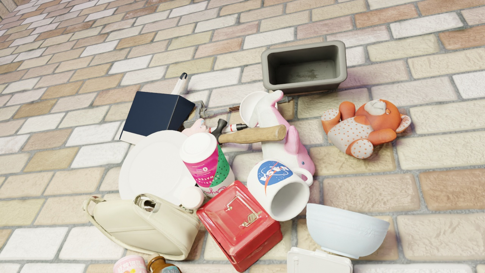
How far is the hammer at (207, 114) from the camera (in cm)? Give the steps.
Edge pixels: (183, 125), (292, 97)
Real size parallel to the image plane ≈ 33.4 cm
Size in the image = √((292 - 183)² + (125 - 97)²) = 113 px
Focal length ≈ 350 px
Distance = focal length × real size / size in the image = 350 × 33.4 / 113 = 103.5 cm
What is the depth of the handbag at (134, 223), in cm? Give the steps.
Edge pixels: (83, 203), (194, 240)
Real size parallel to the image plane ≈ 26.2 cm
Size in the image = √((194 - 83)² + (240 - 203)²) = 117 px
Distance = focal length × real size / size in the image = 350 × 26.2 / 117 = 78.4 cm
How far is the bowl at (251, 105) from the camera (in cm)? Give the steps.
Edge pixels: (263, 91), (249, 126)
Real size parallel to the image plane ≈ 10.7 cm
Size in the image = √((263 - 249)² + (126 - 91)²) = 38 px
Distance = focal length × real size / size in the image = 350 × 10.7 / 38 = 98.6 cm
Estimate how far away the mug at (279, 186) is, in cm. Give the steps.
Edge pixels: (247, 182), (312, 182)
Real size parallel to the image plane ≈ 13.0 cm
Size in the image = 312 - 247 = 65 px
Distance = focal length × real size / size in the image = 350 × 13.0 / 65 = 70.0 cm
